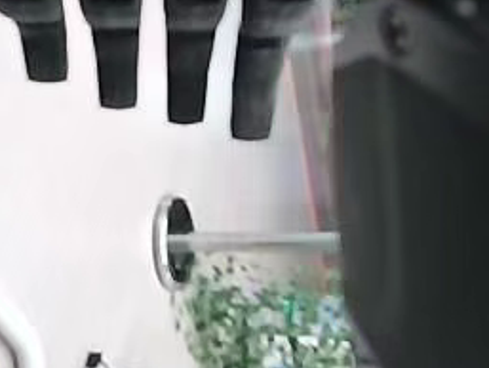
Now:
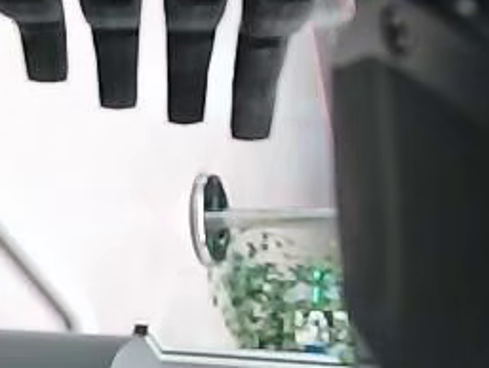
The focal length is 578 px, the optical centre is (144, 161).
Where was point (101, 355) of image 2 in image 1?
out of view
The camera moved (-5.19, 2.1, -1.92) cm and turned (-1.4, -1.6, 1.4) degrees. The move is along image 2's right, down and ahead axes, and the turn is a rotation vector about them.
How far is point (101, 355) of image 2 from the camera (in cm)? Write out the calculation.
In image 1: out of view, so can't triangulate
Depth: about 41.7 cm
